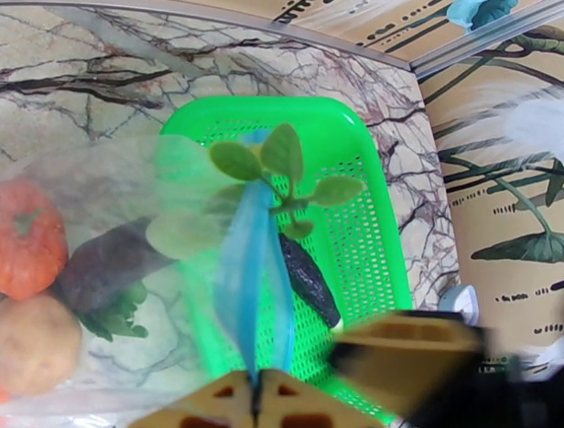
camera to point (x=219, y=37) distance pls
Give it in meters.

0.457 meters

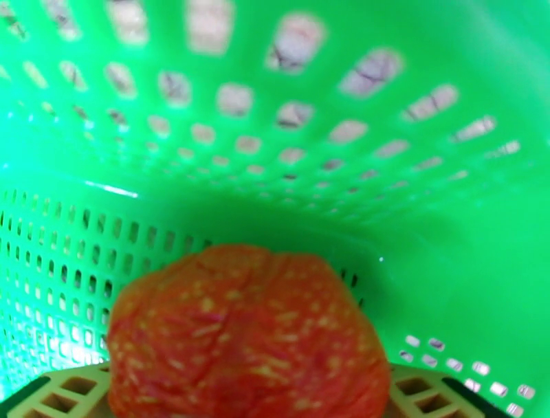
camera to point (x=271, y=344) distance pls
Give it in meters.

0.063 meters

